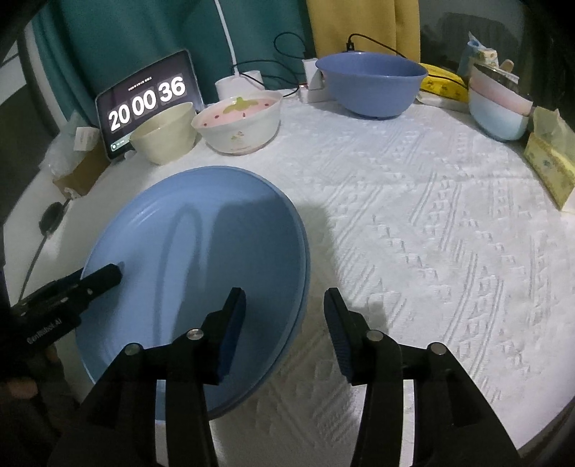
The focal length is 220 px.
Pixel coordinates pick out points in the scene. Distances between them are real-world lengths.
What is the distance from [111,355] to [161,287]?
0.074m

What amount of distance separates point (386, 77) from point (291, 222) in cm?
21.2

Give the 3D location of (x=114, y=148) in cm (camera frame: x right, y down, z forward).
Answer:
(-37.1, -18.7, 35.1)

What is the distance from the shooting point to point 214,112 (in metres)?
0.275

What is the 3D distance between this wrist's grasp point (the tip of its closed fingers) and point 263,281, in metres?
0.016

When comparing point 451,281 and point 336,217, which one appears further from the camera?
point 336,217

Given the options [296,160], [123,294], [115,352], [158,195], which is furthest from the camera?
[296,160]

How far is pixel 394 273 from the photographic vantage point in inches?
5.34

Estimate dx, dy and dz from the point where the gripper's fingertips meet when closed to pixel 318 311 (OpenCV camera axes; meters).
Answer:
(0.021, 0.012, 0.002)

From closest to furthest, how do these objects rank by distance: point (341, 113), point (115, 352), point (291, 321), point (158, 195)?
point (291, 321)
point (115, 352)
point (158, 195)
point (341, 113)

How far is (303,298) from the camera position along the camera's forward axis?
0.329ft

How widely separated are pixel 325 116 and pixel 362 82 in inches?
3.85

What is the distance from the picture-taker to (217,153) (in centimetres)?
28.3

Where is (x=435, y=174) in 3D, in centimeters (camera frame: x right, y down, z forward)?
(15.6, -6.2, 18.4)

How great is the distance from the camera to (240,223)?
16.1 centimetres

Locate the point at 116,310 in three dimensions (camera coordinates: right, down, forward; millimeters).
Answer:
(-142, 64, 139)

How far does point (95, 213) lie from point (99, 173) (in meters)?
0.171

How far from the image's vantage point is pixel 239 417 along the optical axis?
0.097 meters

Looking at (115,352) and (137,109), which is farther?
(137,109)

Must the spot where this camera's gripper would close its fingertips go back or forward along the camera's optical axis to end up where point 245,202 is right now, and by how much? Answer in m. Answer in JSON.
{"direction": "forward", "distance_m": 0.035}

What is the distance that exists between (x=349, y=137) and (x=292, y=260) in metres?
0.200

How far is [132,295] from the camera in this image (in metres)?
0.151

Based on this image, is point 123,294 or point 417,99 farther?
point 417,99

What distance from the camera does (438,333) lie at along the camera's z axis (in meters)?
0.103

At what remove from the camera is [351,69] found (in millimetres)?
285

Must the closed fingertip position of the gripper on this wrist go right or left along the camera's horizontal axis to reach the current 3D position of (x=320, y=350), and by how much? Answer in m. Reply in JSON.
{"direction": "right", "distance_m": 0.020}

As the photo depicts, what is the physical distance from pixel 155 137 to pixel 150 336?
0.250 meters
